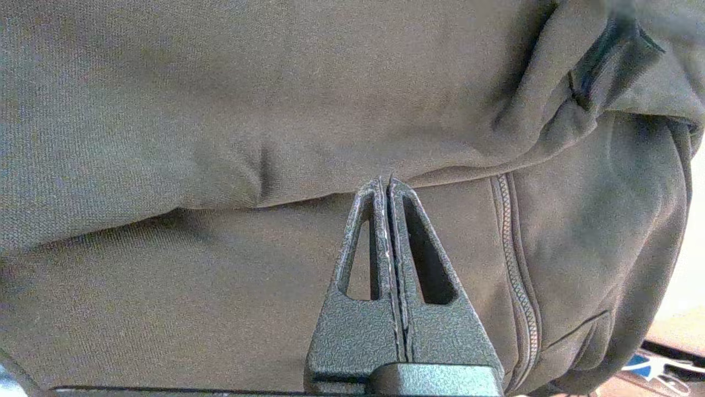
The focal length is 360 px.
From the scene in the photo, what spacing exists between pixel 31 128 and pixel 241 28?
86 millimetres

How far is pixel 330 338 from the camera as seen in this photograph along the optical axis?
7.3 cm

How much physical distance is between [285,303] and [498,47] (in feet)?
0.622

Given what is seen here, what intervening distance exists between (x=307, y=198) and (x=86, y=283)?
0.310ft

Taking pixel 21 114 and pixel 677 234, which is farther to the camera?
pixel 677 234

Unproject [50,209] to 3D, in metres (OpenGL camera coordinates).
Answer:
(-0.109, -0.002, -0.127)

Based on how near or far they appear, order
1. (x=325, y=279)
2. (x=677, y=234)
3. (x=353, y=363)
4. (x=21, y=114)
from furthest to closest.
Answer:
(x=677, y=234), (x=325, y=279), (x=21, y=114), (x=353, y=363)

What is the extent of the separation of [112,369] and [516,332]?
0.234 m

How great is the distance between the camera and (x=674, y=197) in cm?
28.7

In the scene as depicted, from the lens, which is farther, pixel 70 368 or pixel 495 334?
pixel 495 334

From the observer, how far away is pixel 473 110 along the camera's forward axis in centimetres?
21.4

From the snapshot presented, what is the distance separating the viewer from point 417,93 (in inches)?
7.61

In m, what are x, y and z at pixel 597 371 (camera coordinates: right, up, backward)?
(0.237, -0.162, -0.343)

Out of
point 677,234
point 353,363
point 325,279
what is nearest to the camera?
point 353,363

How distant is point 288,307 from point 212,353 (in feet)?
0.130

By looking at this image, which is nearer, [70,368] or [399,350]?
[399,350]

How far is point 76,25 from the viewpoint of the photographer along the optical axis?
0.129 m

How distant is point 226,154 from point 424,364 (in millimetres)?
125

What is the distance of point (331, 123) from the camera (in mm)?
177

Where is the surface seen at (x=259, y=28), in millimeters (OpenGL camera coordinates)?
(-41, 77, -156)

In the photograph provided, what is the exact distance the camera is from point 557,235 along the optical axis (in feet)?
0.862

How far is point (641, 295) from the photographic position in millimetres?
308

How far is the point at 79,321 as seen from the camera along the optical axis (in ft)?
0.439
